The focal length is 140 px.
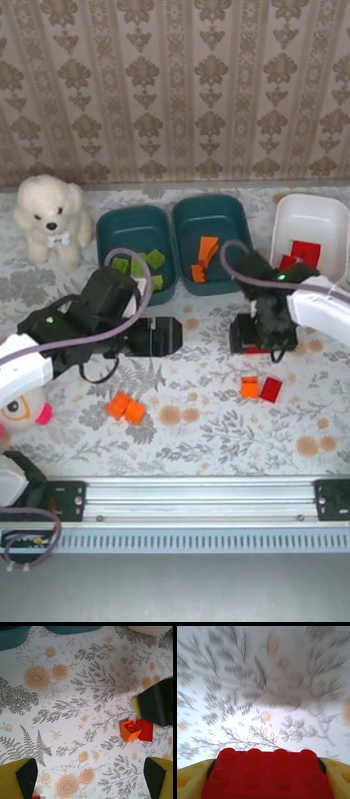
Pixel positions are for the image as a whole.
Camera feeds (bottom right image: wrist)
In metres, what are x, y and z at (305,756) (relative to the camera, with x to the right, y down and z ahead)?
(0.025, 0.027, 0.084)

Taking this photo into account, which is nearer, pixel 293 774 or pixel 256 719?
pixel 293 774

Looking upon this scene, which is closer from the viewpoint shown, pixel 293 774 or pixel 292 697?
pixel 293 774

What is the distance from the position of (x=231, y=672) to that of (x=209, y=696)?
0.114ft

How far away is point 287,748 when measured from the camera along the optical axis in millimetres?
157

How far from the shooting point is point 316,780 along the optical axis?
70 mm

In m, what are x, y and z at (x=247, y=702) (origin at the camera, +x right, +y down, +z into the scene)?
(-0.016, -0.010, 0.144)

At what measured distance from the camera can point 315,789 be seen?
6.8 cm

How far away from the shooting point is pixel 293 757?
0.279 ft

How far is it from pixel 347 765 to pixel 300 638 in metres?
0.104

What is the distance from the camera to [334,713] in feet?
0.455

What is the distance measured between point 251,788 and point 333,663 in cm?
12.0

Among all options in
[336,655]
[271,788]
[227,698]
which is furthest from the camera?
[227,698]

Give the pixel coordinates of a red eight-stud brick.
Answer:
(267, 782)

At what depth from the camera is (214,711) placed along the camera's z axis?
5.93 inches

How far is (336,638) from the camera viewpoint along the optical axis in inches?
4.63

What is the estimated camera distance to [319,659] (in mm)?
124

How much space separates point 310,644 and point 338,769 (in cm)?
10.2
